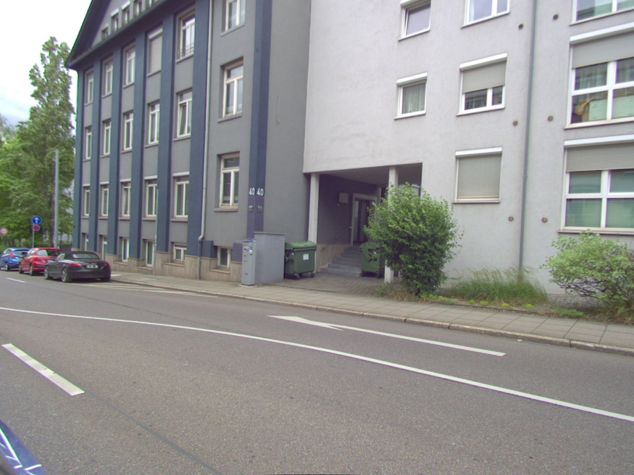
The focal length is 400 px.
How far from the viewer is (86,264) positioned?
1690cm

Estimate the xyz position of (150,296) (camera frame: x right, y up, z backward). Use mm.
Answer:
(-5298, -1825, -12569)

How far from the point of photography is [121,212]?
23212 millimetres

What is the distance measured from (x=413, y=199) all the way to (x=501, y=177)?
3.24m

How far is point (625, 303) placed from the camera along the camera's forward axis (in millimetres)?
7916

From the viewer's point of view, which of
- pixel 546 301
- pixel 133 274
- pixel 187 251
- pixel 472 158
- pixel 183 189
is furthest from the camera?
pixel 133 274

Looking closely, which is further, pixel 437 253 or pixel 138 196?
pixel 138 196

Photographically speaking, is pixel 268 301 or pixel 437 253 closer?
pixel 437 253

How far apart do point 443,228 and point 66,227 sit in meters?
36.4

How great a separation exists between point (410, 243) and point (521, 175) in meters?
3.97

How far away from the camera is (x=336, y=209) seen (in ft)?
62.2

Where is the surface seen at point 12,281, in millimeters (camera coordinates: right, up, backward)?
(-13724, -1914, -17720)

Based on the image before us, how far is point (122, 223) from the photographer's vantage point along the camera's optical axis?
22.9 m

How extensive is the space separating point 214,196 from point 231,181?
1.10 meters

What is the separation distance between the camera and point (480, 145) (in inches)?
478

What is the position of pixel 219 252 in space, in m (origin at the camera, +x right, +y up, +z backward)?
(-4.22, -0.64, -17.12)

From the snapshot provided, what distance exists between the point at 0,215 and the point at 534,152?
47.5 meters

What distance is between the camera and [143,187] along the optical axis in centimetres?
2117

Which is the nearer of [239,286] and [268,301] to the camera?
[268,301]

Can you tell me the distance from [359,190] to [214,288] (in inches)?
369

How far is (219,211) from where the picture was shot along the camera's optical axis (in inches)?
655

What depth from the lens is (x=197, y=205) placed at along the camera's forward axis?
57.5ft

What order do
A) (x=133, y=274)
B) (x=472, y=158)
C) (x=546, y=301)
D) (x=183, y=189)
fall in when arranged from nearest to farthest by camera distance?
(x=546, y=301) < (x=472, y=158) < (x=183, y=189) < (x=133, y=274)
